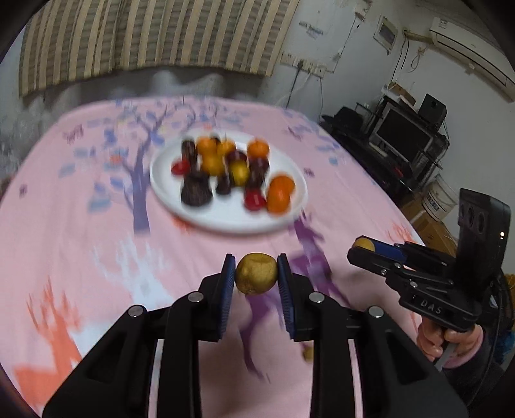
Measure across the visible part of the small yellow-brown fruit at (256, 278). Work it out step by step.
Physical size ≈ 2.7 cm
Edge pixels: (256, 252), (256, 295)
Size in the image = 295 − 252 = 43 px
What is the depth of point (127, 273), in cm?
17.9
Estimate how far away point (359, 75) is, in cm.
105.9
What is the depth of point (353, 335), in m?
0.063
